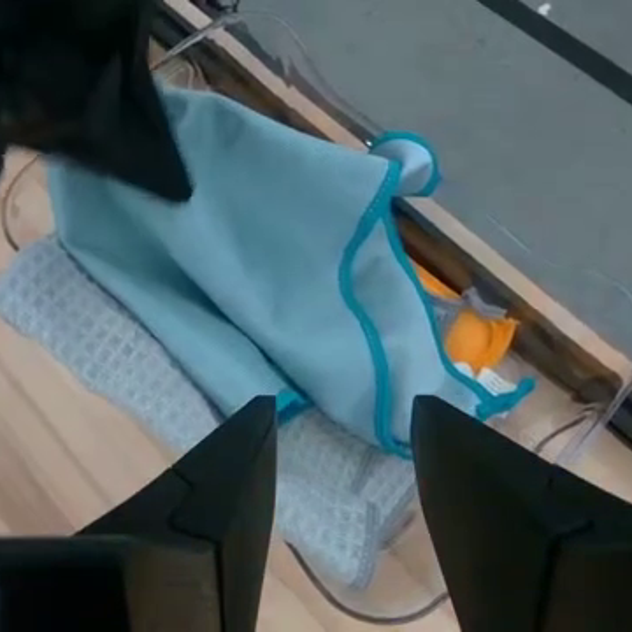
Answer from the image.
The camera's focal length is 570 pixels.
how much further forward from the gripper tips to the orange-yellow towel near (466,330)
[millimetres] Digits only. 192
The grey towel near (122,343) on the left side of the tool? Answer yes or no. Yes
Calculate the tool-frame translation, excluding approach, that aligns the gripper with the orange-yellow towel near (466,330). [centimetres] right 8.0; down 5.9
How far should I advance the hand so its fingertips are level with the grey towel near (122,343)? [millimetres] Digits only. 124
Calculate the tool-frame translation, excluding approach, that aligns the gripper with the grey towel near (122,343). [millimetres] left 85; down 37
